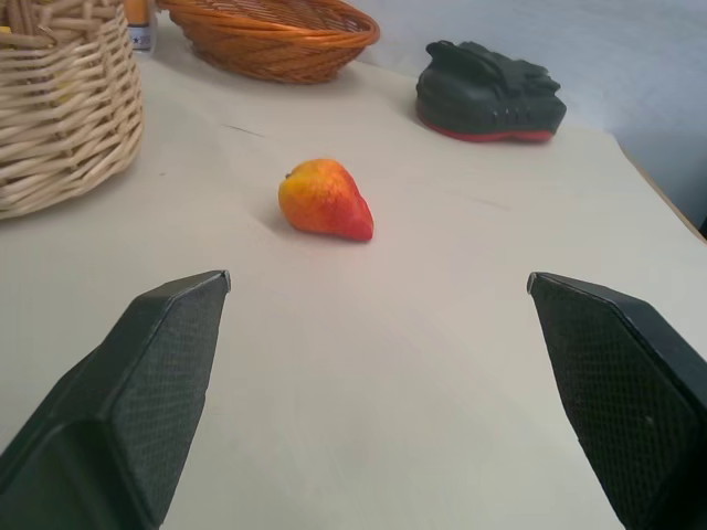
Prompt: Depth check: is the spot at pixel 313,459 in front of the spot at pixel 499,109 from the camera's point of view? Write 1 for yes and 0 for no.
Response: 1

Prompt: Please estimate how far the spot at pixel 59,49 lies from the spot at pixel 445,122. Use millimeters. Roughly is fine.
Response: 369

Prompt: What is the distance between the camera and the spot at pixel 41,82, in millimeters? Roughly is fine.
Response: 205

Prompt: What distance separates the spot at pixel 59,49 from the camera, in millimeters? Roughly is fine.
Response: 210

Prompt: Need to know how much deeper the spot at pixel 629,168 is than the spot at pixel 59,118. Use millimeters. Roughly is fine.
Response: 317

